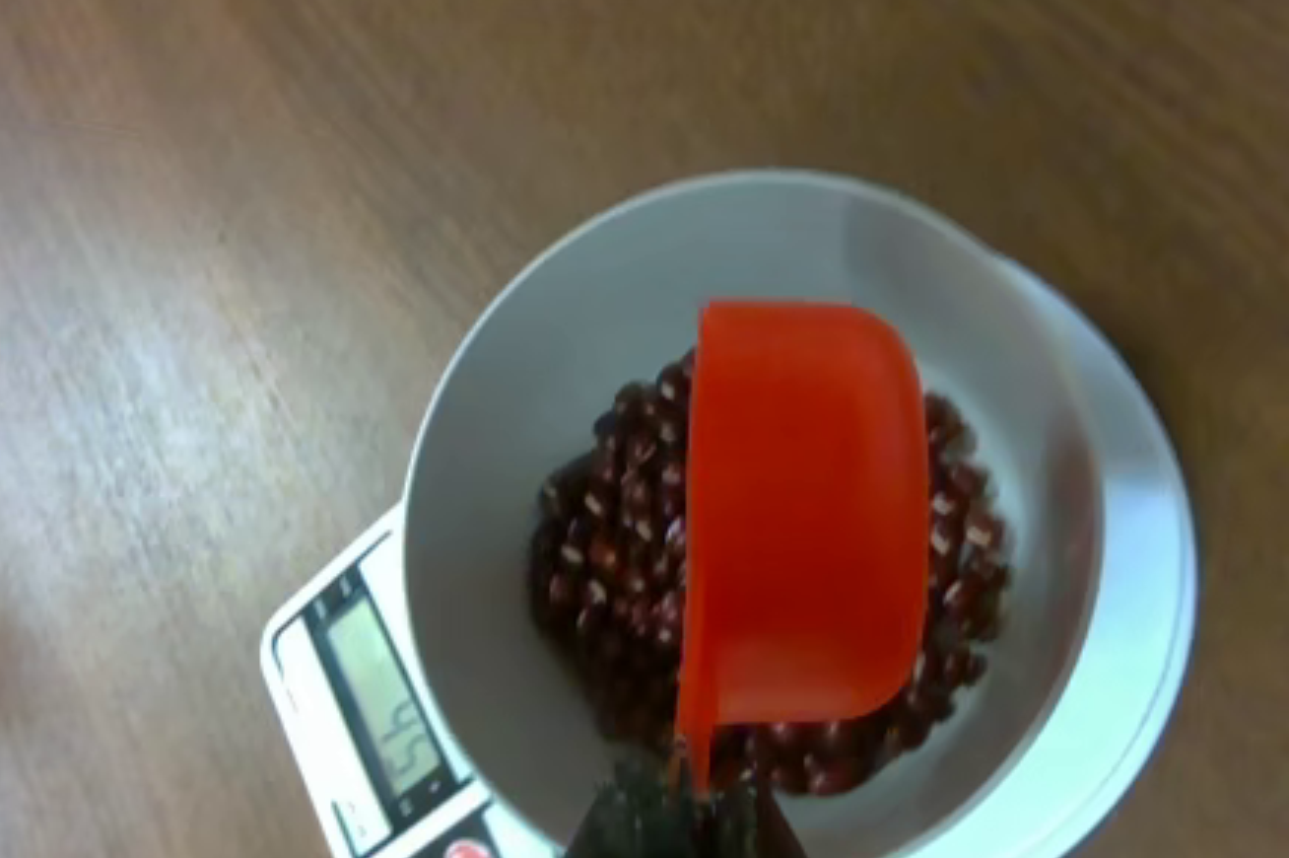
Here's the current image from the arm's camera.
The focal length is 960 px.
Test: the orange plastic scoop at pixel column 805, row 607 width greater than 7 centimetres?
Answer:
No.
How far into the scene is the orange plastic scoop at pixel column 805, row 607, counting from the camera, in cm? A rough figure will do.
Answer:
Looks like 11 centimetres.
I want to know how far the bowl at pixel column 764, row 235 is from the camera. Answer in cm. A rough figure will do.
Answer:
Close to 18 centimetres.
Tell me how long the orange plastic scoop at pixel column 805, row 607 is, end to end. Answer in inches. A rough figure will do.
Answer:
It's about 2 inches long.
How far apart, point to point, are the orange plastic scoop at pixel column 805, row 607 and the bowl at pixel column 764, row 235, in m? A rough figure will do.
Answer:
Looks like 0.09 metres.
